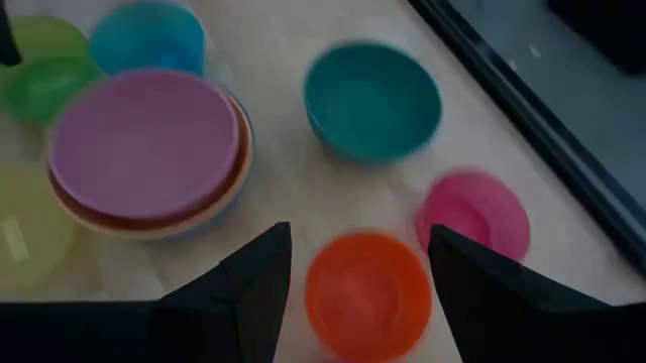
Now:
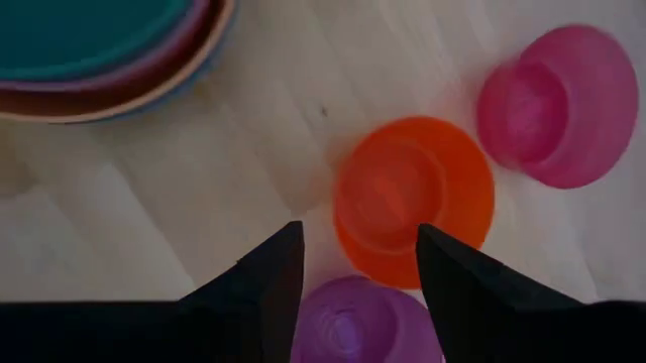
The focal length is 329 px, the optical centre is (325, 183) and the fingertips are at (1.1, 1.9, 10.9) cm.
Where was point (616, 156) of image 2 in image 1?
[524, 251]
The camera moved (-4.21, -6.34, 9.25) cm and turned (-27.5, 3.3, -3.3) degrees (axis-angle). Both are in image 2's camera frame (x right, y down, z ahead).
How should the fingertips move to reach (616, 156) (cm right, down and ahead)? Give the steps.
In image 1: (524, 251)
Lens distortion: small
Without the rotation = (524, 251) rotated by (27.5, -3.3, 3.3) degrees = (501, 101)
Shift in x = 501 − 616 = -115 px
Pixels from centre = 501 − 325 = 176 px
Depth = (focal length × move right − pixels from centre × move ahead) / shift = (329 × (-4.21) − 176 × 9.25) / (-115) = (-1385.09 − 1628) / (-115) = -3013.09 / (-115) = 26.2 cm
Right of the camera ≈ 23.5 cm
Down from the camera ≈ -2.1 cm
Offset = (right, down, depth) − fingertips = (23.5, -2.1, 26.2) − (1.1, 1.9, 10.9) = (22.4, -4.0, 15.3) cm
Between the fingers? no
